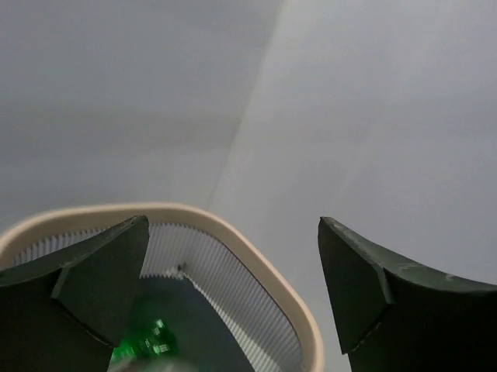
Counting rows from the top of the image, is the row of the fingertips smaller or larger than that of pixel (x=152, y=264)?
Smaller.

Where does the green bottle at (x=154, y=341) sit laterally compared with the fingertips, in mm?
Left 116 millimeters.

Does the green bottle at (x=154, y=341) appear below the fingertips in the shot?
Yes.

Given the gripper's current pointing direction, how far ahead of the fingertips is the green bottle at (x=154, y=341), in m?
0.018 meters.

